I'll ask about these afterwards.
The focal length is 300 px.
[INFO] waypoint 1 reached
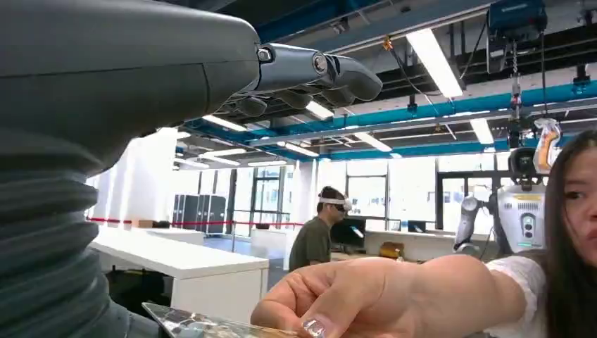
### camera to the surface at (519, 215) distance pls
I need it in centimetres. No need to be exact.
156 cm

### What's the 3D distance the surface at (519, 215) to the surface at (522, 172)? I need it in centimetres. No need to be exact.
26 cm

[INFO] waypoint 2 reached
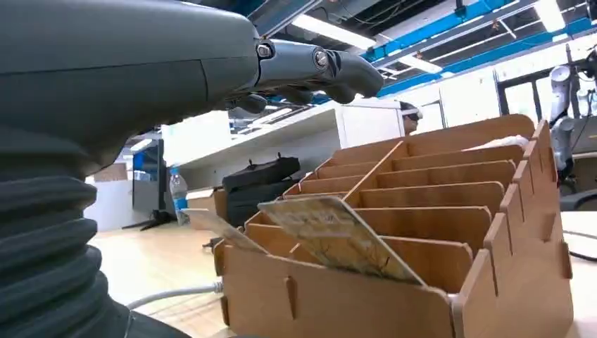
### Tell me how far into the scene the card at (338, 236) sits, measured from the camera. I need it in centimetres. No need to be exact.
12 cm

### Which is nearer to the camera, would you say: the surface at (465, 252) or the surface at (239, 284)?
the surface at (465, 252)

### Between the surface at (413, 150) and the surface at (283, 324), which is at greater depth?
the surface at (413, 150)

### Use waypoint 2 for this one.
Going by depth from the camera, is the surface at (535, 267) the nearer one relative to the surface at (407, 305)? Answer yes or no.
no

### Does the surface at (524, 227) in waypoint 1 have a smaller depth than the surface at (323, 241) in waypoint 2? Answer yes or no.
no

